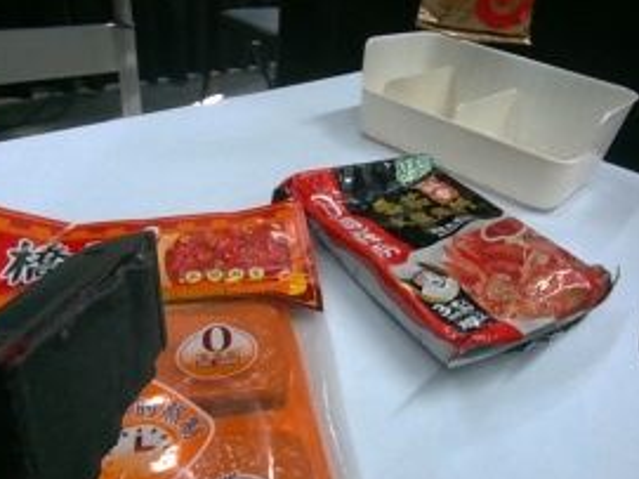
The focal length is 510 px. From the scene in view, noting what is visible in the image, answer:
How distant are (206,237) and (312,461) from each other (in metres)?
0.162

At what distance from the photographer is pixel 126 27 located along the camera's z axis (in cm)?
170.3

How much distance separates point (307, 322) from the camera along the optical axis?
27.4 centimetres

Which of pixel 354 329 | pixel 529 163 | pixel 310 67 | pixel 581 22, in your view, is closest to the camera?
pixel 354 329

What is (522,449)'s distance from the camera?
0.228 metres

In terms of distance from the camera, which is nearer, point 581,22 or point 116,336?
point 116,336

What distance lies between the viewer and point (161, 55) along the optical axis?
2.397 meters

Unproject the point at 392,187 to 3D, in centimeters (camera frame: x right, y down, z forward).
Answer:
(5.8, -4.0, 39.7)

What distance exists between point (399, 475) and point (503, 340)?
79 millimetres

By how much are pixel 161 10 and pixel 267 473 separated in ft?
8.090

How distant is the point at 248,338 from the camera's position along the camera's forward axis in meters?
0.239

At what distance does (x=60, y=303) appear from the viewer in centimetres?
6.6

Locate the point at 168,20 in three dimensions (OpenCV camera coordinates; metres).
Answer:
(-0.670, -0.981, 2.334)

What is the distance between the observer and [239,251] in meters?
0.312

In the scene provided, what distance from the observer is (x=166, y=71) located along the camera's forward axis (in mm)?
2450

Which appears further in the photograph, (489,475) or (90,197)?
(90,197)

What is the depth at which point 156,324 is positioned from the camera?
0.086m

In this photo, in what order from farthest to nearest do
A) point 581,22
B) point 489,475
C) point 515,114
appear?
point 581,22 > point 515,114 > point 489,475

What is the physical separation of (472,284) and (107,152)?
31.5 centimetres

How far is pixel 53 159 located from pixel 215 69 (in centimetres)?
234.9

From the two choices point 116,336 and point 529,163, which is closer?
point 116,336

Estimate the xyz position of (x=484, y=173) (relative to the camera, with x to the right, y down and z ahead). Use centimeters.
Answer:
(14.5, -5.8, 44.0)

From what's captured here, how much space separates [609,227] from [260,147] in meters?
0.315
